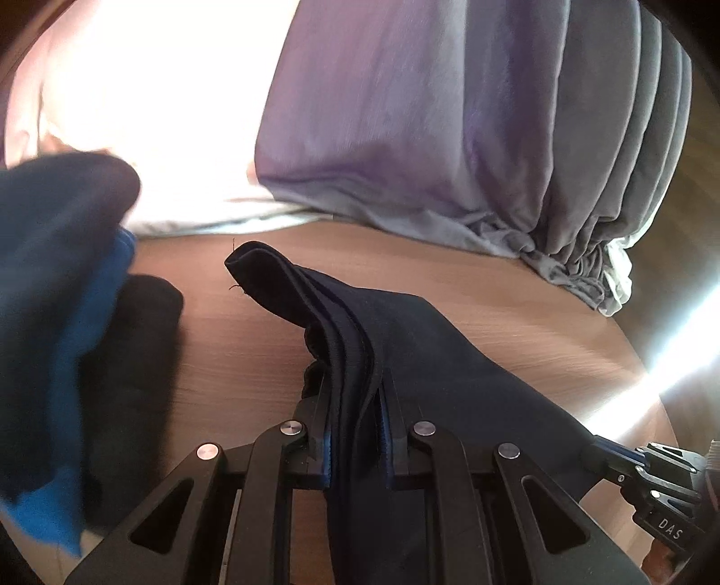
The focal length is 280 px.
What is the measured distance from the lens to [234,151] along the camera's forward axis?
29.3 cm

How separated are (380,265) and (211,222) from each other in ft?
0.73

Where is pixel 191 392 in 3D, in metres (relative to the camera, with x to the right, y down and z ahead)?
(-0.127, 0.069, 0.176)

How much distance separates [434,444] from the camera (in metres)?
0.07

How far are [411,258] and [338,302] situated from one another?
0.28 m

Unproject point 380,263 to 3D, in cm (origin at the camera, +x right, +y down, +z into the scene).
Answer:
(3.0, -5.1, 34.7)

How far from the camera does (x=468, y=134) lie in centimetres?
34.6

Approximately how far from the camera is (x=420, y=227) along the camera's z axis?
40.8 cm

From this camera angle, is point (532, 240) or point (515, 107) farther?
point (532, 240)

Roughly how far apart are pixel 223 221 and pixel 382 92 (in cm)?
24.5

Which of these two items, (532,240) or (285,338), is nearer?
(285,338)

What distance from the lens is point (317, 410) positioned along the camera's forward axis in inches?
3.37

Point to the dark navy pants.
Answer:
[432, 360]

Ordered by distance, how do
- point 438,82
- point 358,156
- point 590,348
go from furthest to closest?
point 590,348, point 358,156, point 438,82

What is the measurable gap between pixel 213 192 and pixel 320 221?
0.525 ft

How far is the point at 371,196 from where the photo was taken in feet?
1.26

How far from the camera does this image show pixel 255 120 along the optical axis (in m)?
0.28

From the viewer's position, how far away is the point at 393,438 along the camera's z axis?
2.92 inches
